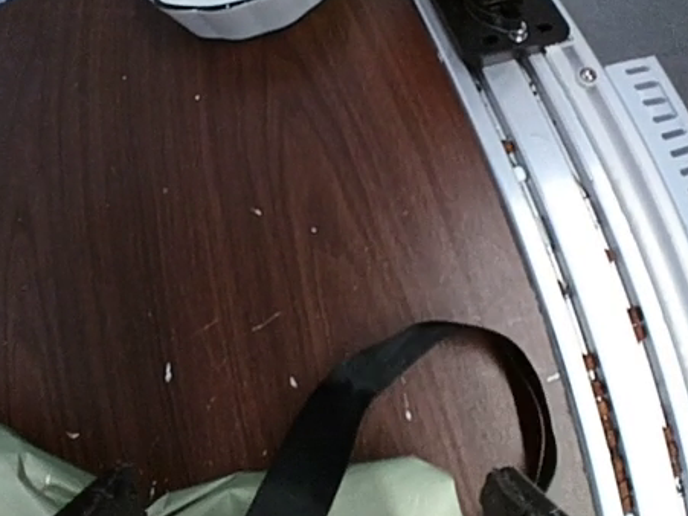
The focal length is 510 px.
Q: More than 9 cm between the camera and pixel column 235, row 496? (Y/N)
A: Y
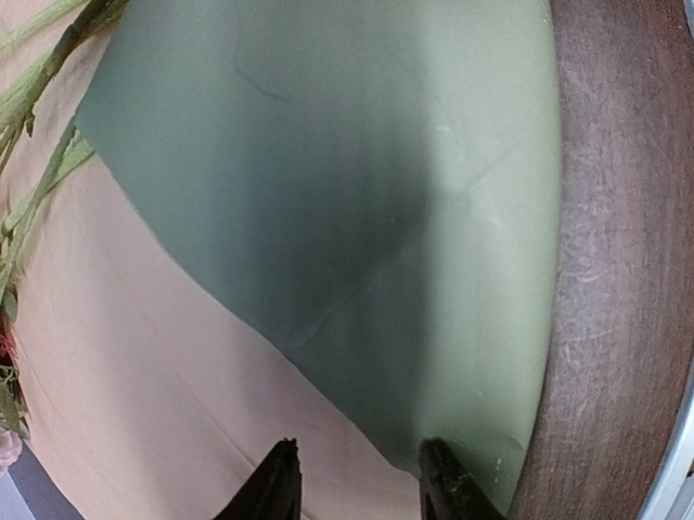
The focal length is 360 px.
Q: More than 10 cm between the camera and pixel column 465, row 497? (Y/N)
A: N
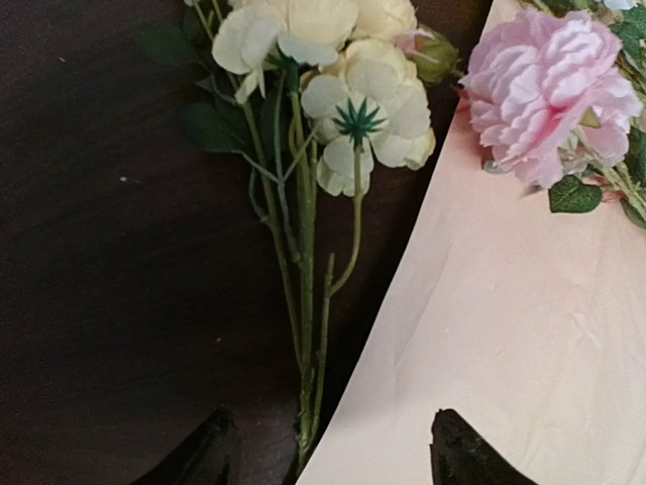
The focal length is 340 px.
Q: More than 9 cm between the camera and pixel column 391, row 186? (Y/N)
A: Y
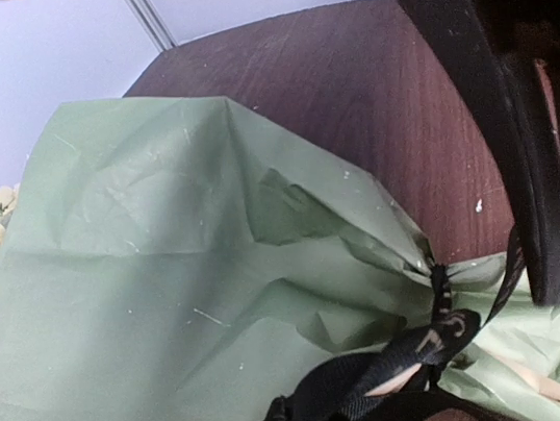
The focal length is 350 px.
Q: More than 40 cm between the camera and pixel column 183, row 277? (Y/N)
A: N
